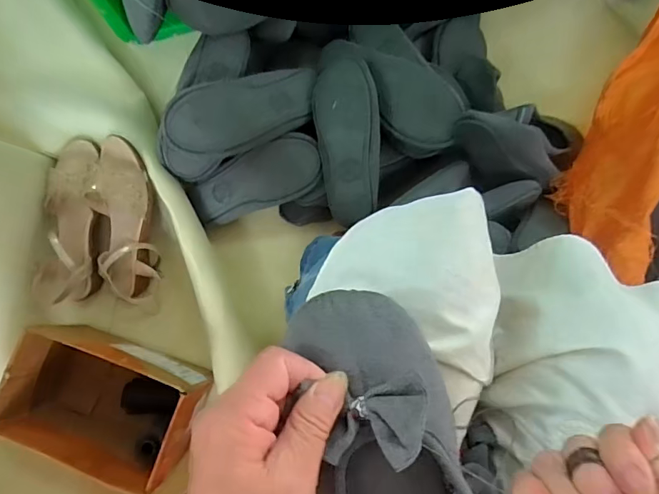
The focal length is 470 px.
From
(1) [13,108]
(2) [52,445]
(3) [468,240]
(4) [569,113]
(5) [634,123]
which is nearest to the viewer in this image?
(3) [468,240]

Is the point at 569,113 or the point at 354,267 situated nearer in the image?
the point at 354,267

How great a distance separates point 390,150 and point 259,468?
0.563 m

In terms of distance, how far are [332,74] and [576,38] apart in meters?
0.561

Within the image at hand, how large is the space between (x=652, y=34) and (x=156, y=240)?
0.854m

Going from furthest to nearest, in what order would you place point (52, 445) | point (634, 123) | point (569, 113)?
point (569, 113), point (634, 123), point (52, 445)

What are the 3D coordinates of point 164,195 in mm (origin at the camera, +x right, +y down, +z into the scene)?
(-241, -76, 692)

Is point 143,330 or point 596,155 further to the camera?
point 143,330

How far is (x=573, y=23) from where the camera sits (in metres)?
0.911

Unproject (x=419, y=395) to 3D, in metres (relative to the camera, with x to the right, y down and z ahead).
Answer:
(0.047, 0.078, 0.248)

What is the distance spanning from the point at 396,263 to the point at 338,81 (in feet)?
1.381

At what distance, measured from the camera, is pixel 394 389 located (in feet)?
0.834

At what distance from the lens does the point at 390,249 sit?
0.327 m

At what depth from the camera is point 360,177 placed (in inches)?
26.51

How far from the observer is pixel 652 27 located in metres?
0.739

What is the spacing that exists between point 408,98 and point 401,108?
0.058 feet

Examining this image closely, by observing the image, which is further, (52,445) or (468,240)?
(52,445)

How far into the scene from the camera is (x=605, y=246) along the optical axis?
1.945 ft

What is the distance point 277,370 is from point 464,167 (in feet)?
1.755

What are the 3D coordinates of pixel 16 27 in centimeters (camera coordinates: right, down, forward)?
(-52.3, -36.6, 79.1)

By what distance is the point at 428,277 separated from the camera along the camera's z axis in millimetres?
309

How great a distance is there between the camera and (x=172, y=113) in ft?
2.097

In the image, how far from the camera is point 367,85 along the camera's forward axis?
64.5 centimetres
